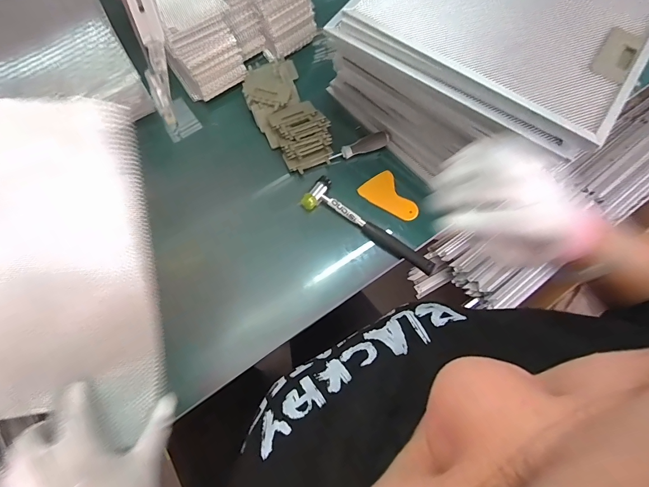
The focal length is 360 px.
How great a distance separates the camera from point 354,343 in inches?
13.00

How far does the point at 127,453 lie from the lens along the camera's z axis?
1.038 feet

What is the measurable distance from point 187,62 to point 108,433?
21.89 inches

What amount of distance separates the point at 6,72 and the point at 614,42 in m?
0.814

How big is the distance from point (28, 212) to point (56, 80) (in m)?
0.209

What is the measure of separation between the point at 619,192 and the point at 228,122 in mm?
925

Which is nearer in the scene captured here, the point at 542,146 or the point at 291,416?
the point at 291,416

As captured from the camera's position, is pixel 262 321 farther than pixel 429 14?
Yes

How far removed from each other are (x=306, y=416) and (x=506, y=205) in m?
0.213

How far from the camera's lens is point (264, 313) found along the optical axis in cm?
77.0

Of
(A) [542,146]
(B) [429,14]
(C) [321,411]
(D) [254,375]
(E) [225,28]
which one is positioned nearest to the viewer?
(C) [321,411]

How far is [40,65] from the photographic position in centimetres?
51.4

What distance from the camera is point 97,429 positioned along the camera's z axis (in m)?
0.324

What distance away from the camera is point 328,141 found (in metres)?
0.630

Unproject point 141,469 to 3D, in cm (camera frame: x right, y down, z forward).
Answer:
(-15.5, 19.0, 31.1)

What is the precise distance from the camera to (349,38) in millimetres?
466

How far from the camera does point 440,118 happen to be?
20.00 inches

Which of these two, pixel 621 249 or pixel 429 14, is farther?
pixel 429 14

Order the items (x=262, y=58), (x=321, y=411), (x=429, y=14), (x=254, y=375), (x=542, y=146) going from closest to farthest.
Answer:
1. (x=321, y=411)
2. (x=542, y=146)
3. (x=429, y=14)
4. (x=262, y=58)
5. (x=254, y=375)

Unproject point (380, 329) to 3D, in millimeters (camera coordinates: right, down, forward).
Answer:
(50, 77, 332)

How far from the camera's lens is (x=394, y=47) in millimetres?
448

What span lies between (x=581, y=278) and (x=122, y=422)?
45.0cm

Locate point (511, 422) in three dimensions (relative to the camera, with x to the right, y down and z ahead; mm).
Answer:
(41, 39, 82)
